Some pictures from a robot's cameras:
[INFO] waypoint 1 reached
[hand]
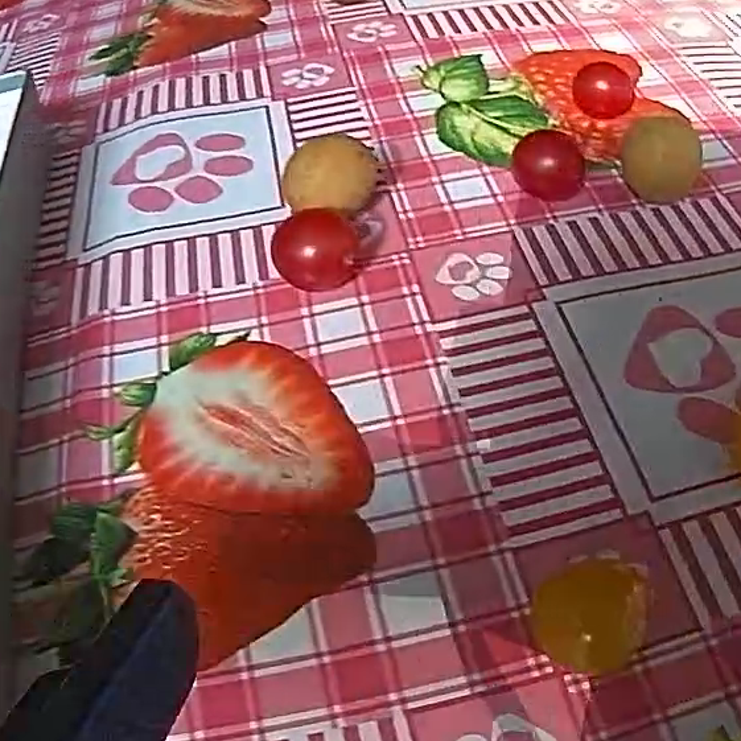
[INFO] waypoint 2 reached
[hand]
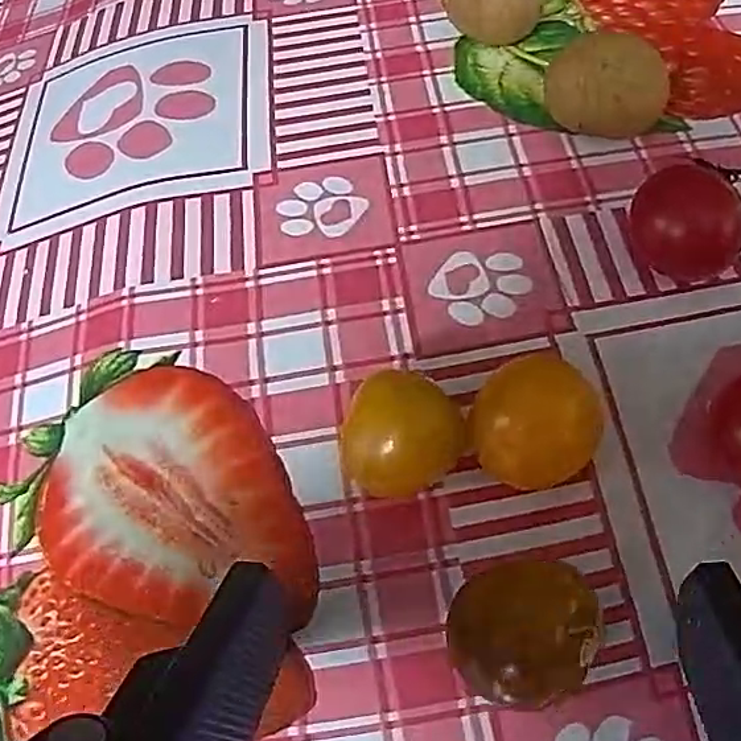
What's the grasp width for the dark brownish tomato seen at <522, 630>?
~2.2 centimeters.
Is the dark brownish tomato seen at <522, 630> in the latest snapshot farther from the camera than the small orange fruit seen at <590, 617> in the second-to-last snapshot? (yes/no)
No.
